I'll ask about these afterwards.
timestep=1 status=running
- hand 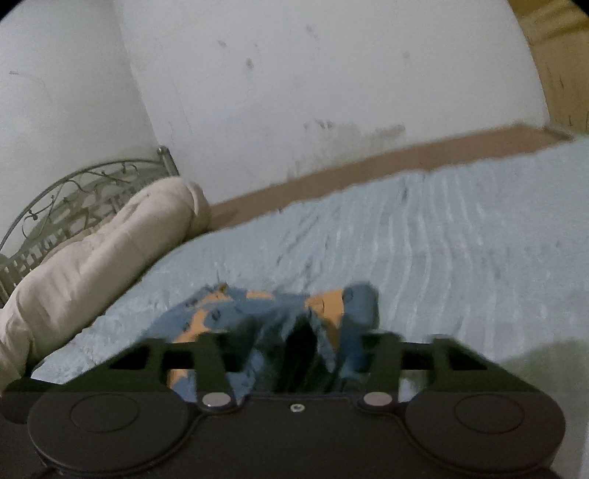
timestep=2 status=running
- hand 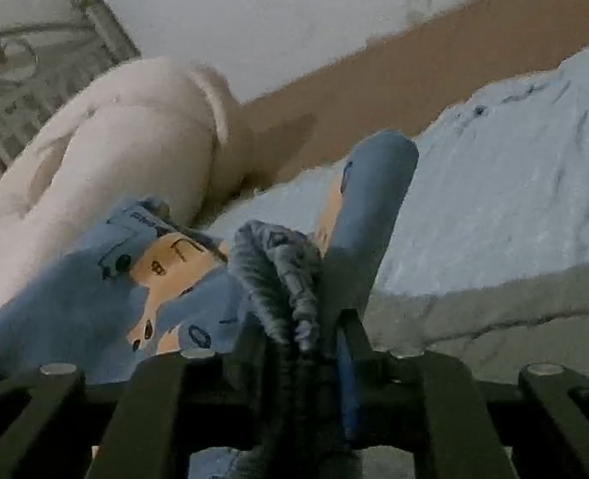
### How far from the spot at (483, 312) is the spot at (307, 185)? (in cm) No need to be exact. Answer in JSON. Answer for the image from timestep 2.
{"value_cm": 40}

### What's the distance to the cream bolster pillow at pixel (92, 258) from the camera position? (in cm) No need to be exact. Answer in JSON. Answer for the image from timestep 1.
{"value_cm": 58}

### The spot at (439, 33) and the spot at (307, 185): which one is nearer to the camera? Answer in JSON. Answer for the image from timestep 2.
{"value": "spot at (307, 185)"}

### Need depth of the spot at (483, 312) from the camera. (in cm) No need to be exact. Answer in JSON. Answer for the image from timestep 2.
{"value_cm": 34}

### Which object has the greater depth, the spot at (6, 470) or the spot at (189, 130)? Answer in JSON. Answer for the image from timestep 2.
{"value": "spot at (189, 130)"}

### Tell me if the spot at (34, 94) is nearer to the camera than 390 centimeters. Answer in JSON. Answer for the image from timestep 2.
{"value": true}

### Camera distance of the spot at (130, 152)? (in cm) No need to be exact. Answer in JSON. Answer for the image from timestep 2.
{"value_cm": 82}

